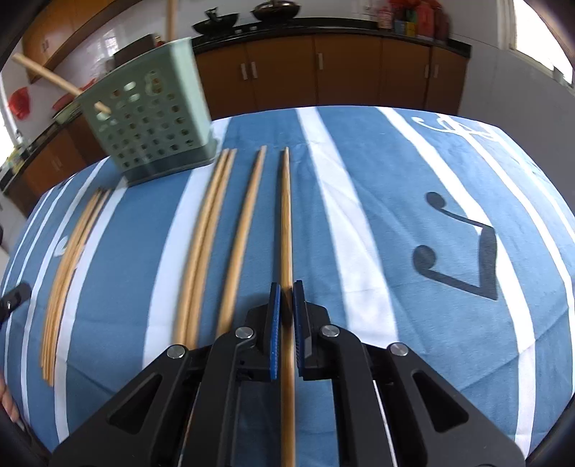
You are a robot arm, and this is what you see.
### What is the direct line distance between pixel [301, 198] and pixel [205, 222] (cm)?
About 8.2cm, straight-line.

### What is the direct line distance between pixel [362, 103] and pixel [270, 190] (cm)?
About 142.9cm, straight-line.

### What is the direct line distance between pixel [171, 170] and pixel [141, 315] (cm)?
About 17.3cm, straight-line.

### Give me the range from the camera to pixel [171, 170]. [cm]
It's roughly 23.2cm from the lens.

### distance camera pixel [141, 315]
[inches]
Somewhere near 5.1in.

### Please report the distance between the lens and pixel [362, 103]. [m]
I'd say 1.240m.

